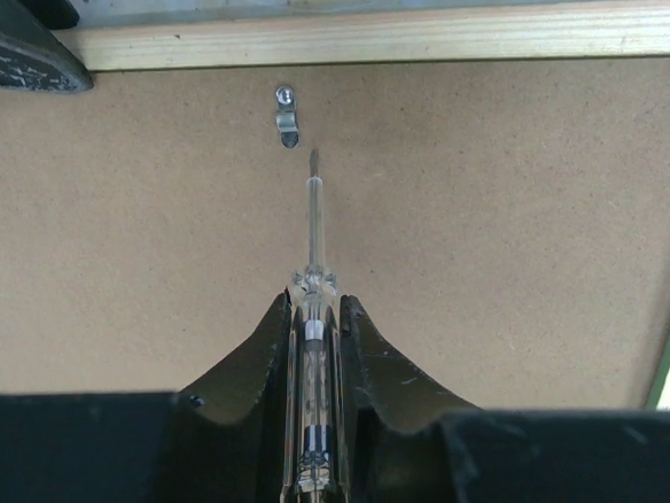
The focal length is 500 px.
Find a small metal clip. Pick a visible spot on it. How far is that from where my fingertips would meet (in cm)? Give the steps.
Where the fingertips would meet: at (319, 309), depth ≈ 14.9 cm
Small metal clip: at (285, 94), depth ≈ 18.6 cm
Forward = object depth - fingertip depth = 18.6 - 14.9 = 3.7 cm
Right of the fingertips ≈ -1.3 cm
Down from the fingertips ≈ -7.5 cm
Distance = sqrt(forward^2 + right^2 + down^2) = sqrt(3.7^2 + (-1.3)^2 + (-7.5)^2) = 8.5 cm
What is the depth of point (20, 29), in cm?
15.3
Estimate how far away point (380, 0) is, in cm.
17.3
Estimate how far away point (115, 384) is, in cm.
29.4
